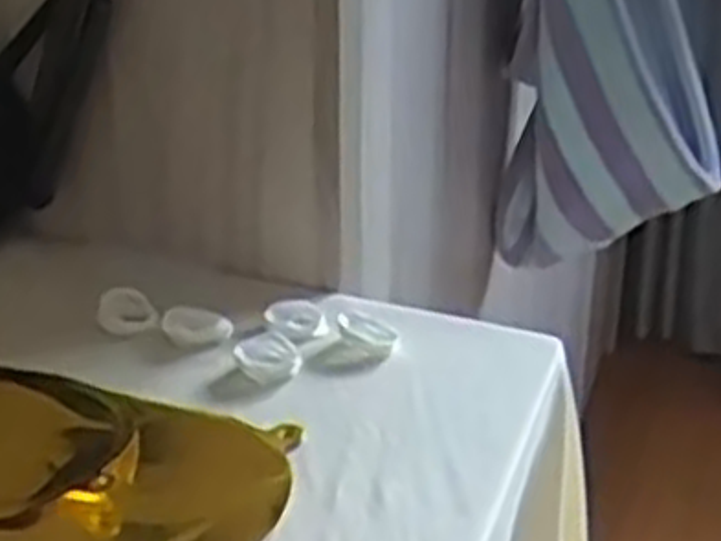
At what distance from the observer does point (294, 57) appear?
0.644 metres

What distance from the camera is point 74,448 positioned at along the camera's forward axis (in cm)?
57.5

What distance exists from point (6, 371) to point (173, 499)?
135 mm

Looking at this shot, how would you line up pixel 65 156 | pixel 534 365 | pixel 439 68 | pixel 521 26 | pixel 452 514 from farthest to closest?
1. pixel 521 26
2. pixel 439 68
3. pixel 65 156
4. pixel 534 365
5. pixel 452 514

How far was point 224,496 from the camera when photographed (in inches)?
21.07

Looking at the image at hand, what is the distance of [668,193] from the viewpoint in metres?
1.007

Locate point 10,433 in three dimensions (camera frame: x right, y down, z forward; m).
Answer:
(-0.162, 0.076, 0.585)

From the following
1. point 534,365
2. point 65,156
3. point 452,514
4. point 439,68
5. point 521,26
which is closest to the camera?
point 452,514

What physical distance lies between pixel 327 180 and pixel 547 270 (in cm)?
42.3

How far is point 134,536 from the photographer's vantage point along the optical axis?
0.526 metres

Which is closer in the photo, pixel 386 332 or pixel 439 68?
pixel 386 332

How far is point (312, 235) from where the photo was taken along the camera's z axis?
69.2 centimetres

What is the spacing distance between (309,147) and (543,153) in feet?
1.126

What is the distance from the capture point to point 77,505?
1.784 feet

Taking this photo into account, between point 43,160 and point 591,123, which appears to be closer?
point 43,160

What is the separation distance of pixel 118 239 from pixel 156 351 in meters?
0.105

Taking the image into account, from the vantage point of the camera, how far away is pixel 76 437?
22.82 inches

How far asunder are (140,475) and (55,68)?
24.5 cm

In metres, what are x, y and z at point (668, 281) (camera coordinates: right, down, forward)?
(0.449, 0.015, 1.918)

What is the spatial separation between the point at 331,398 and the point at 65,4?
0.250 m

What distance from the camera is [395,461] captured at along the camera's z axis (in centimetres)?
56.9

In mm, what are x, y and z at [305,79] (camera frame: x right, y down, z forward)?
(-28, -97, 650)
